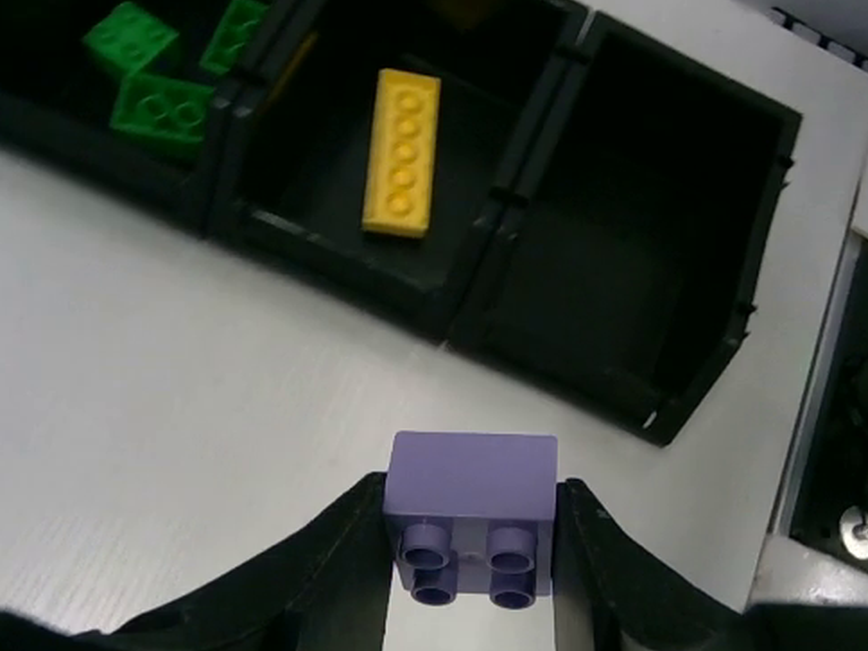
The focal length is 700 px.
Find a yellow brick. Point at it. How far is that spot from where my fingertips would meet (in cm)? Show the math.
Where the fingertips would meet: at (467, 492), depth: about 14.9 cm
Yellow brick: at (402, 155), depth: about 37.0 cm
Forward = object depth - fingertip depth = 37.0 - 14.9 = 22.1 cm
Right of the fingertips: about -4.3 cm
Down from the fingertips: about -15.3 cm
Straight-line distance = sqrt(forward^2 + right^2 + down^2) = sqrt(22.1^2 + (-4.3)^2 + (-15.3)^2) = 27.2 cm
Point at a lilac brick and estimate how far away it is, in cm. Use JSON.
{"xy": [470, 499], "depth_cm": 12.5}
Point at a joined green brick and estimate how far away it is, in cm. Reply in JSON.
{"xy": [160, 110], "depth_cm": 33.9}
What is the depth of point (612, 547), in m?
0.102
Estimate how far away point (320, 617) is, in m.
0.089
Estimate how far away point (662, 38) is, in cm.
45.2
